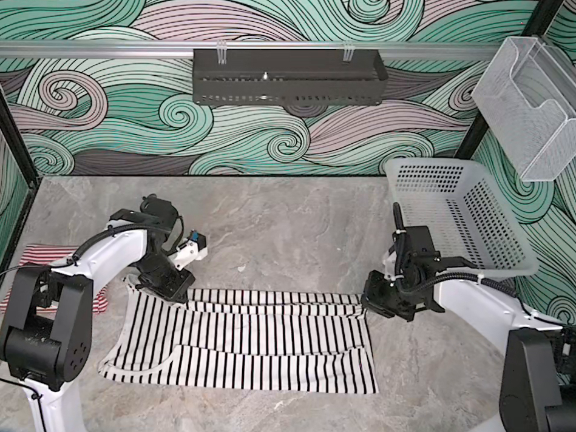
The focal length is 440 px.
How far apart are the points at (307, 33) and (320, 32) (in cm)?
2.8
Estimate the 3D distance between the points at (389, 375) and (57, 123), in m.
0.99
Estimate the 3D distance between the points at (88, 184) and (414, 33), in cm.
88.8
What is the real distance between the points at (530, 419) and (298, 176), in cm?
87.3
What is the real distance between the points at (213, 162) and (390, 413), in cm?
74.0
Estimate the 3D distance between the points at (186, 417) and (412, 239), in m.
0.52
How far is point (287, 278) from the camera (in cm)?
103.1
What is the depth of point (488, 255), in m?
1.05
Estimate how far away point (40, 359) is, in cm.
50.6
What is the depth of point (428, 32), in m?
0.96
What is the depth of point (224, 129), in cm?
115.3
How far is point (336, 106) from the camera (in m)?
1.11
